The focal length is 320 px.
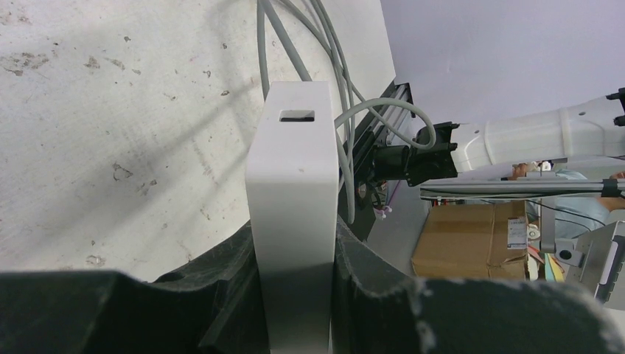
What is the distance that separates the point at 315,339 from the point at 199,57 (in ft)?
0.83

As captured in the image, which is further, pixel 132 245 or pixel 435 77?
pixel 435 77

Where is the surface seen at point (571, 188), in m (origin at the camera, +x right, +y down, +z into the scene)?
(0.595, 0.017, 0.718)

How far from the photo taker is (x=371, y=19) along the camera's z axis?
1.994 ft

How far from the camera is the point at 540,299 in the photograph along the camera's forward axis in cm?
3.2

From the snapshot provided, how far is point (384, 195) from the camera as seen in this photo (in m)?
0.62

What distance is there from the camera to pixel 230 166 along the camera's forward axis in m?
0.30

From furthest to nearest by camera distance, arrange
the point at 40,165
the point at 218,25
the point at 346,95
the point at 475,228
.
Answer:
the point at 475,228 → the point at 346,95 → the point at 218,25 → the point at 40,165

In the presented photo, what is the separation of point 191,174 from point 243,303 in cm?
21.1

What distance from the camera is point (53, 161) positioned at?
187 millimetres

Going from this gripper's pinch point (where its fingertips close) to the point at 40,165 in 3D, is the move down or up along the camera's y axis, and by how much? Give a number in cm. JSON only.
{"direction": "up", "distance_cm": 2.6}

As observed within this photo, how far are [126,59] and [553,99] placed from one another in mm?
780

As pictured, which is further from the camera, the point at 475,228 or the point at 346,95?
the point at 475,228

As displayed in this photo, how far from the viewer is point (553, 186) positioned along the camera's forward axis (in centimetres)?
73.7

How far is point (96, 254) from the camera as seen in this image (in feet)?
0.67

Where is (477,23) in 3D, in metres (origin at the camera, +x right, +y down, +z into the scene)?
(0.341, -0.321, 0.645)

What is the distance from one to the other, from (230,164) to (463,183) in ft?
2.41

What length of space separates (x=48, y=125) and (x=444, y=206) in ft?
3.14

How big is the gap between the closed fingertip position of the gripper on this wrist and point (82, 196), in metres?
0.15

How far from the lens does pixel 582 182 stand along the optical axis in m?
0.71

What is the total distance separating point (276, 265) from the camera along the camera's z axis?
0.09 m

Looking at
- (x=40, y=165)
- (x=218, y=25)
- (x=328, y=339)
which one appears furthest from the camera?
(x=218, y=25)

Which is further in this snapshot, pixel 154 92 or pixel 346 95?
pixel 346 95

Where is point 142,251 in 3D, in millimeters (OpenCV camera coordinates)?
(-122, 52, 231)

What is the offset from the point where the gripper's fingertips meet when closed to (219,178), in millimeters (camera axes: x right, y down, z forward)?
(-79, -19, 143)

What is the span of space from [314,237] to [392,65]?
0.70 meters

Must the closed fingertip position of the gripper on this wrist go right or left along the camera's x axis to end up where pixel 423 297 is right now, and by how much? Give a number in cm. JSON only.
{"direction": "right", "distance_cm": 1.6}
